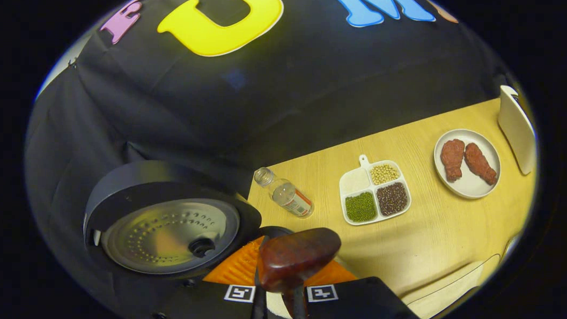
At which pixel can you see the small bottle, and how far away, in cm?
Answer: [286, 192], 37.0 cm
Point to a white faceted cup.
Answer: Not in frame.
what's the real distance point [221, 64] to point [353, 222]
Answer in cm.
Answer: 56.2
